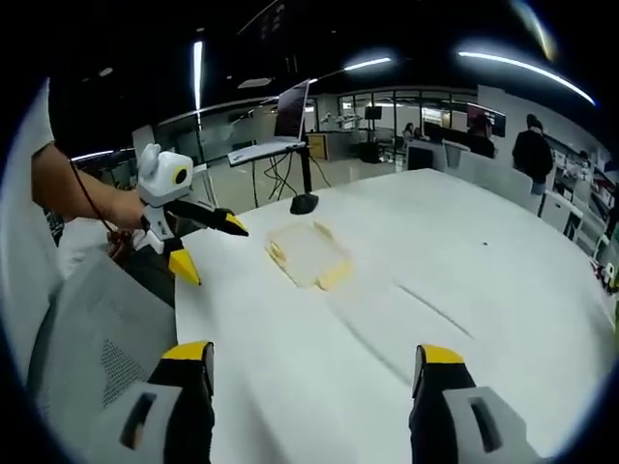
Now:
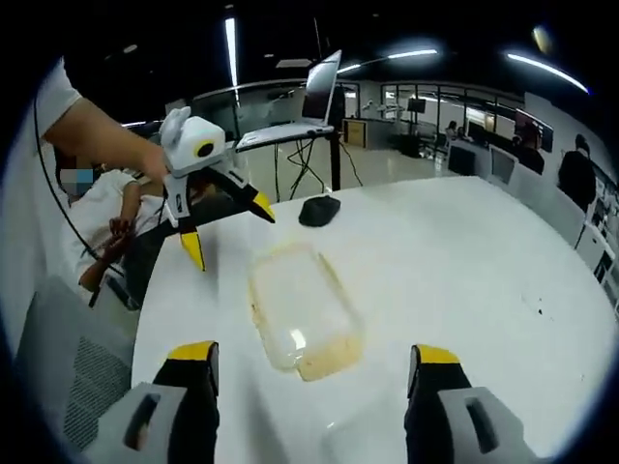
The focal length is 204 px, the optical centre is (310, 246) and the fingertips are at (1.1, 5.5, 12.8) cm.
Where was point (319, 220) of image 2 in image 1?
[306, 209]
